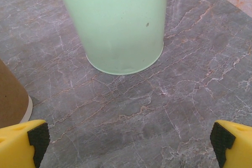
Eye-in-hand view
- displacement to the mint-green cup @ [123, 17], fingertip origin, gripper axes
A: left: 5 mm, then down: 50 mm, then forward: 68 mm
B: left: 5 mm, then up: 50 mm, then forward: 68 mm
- B: left: 5 mm, then up: 50 mm, then forward: 68 mm
